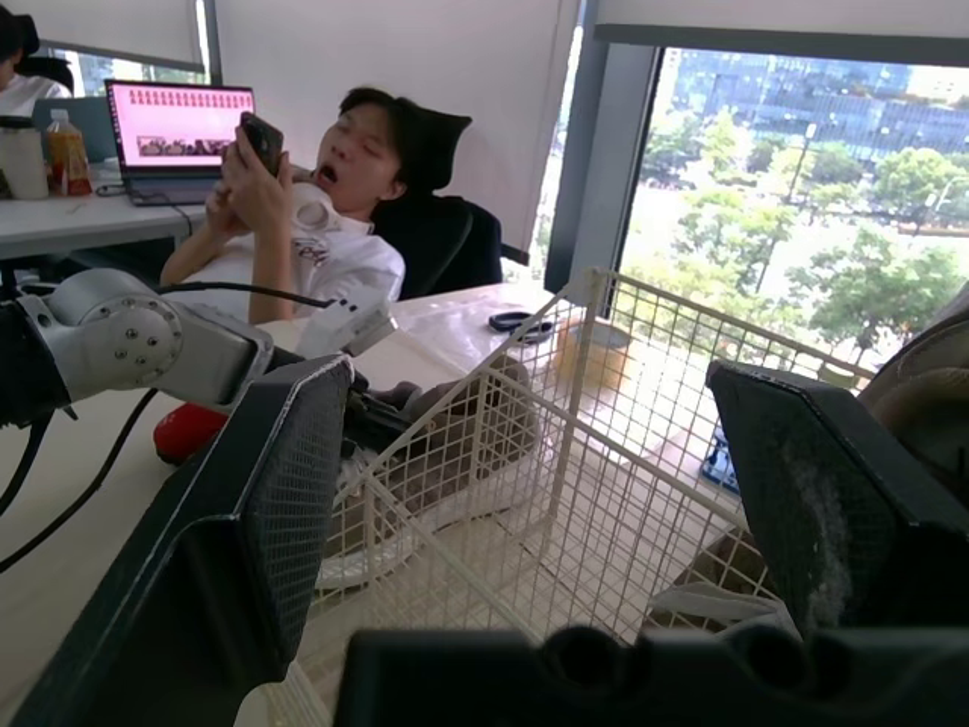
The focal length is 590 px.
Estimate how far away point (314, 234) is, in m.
0.93
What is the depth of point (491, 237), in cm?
101.6
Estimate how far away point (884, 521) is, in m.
0.06
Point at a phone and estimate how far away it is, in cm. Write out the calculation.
Pixel: (264, 135)
Opposite edges: (251, 113), (279, 161)
Apparent size = sqrt((279 - 251)^2 + (161 - 113)^2) = 56 px
Actual size: about 8.0 cm
Distance = focal length * actual size / apparent size = 590 * 8.0 / 56 = 84.3 cm
